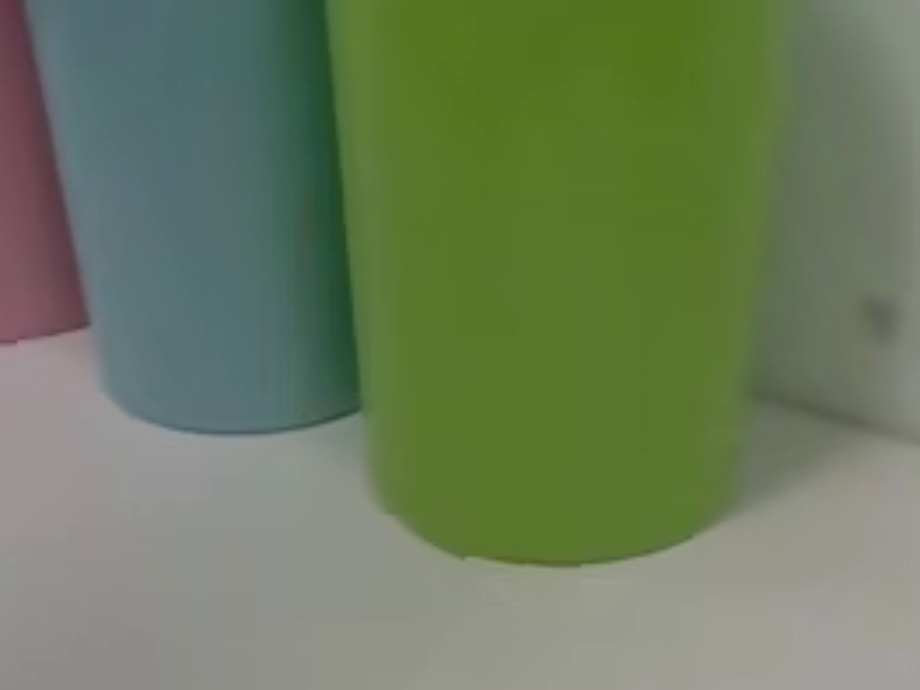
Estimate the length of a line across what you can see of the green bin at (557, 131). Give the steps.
Physical size ≈ 14.0 cm
Edge pixels: (348, 204), (764, 204)
Size in the image = 764 - 348 = 416 px
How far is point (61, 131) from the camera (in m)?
0.555
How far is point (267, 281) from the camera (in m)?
0.561
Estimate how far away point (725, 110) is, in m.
0.425
